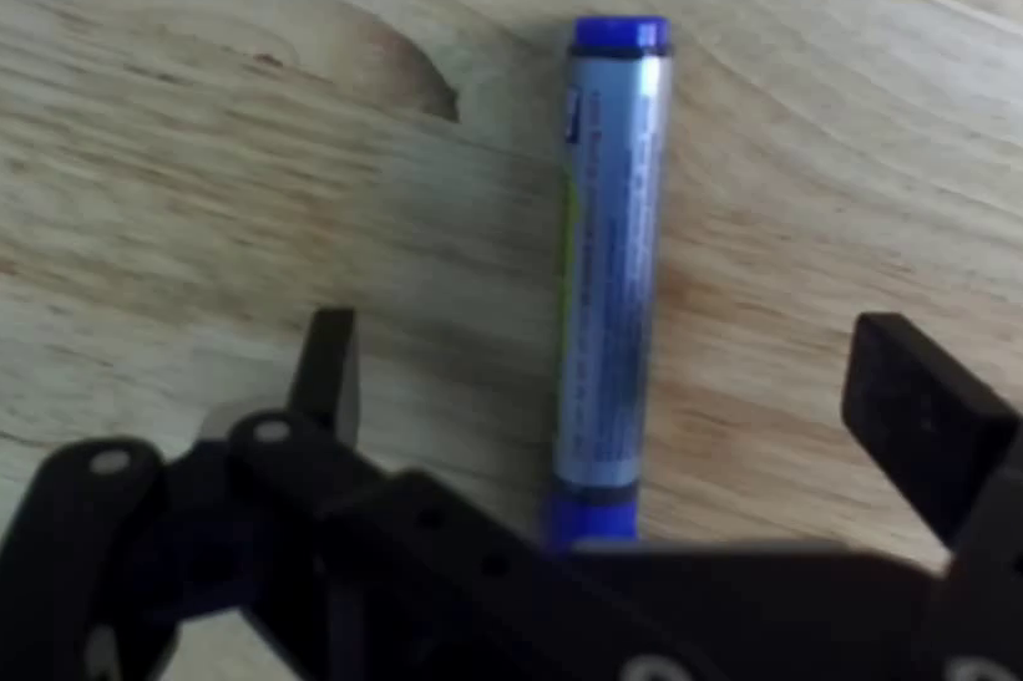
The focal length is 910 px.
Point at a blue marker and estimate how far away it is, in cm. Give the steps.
Position in the image: (617, 100)
Edges: (564, 279), (654, 286)
Size in pixels = sqrt((654 - 564)**2 + (286 - 279)**2) = 90 px
Real size ~ 1.7 cm
Depth = focal length * real size / size in pixels = 910 * 1.7 / 90 = 17.2 cm
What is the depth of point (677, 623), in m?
0.086
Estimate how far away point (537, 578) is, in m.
0.083
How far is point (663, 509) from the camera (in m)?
0.198
